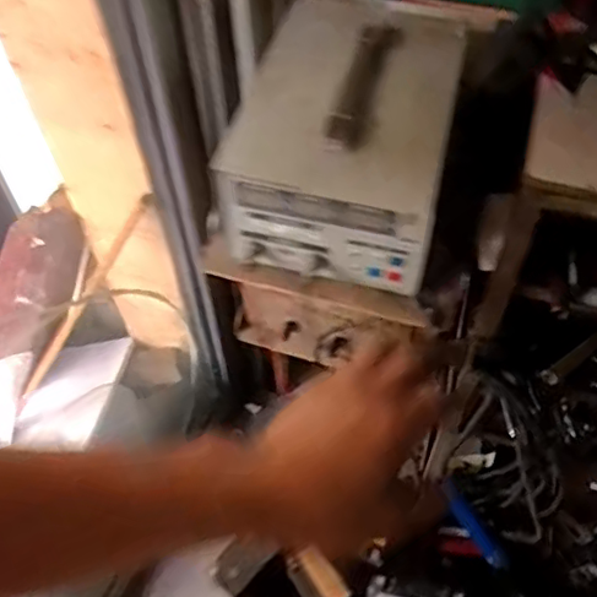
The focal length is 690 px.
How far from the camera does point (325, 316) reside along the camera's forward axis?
934 millimetres

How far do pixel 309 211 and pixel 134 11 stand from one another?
0.33 metres

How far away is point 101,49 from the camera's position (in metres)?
0.77

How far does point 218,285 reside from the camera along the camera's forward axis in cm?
119.8

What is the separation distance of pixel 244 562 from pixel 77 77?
738mm

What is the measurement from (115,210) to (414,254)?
54.7 centimetres

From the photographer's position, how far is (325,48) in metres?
0.69

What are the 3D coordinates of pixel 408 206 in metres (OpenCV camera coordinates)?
(0.099, -0.082, 0.613)

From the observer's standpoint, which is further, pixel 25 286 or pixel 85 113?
pixel 25 286

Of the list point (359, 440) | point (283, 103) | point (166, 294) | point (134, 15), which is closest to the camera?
point (359, 440)

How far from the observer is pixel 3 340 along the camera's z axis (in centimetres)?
124.6

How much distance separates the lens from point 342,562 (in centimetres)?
109.9

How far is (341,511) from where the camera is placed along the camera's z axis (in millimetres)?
379

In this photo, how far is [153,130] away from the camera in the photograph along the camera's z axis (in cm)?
90.6

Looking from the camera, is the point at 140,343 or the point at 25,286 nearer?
the point at 25,286

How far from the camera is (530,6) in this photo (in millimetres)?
481

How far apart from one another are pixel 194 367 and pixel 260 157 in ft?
2.54

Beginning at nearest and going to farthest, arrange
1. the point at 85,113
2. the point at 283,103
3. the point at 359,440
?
the point at 359,440 → the point at 283,103 → the point at 85,113

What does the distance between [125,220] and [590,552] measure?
1.03m

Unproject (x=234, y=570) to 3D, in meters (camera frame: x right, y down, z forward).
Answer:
(-0.097, 0.415, 1.073)

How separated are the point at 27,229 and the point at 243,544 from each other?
604 mm

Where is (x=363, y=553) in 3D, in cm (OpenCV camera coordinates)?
(10.4, 40.6, 111.1)

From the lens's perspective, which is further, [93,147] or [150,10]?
[93,147]
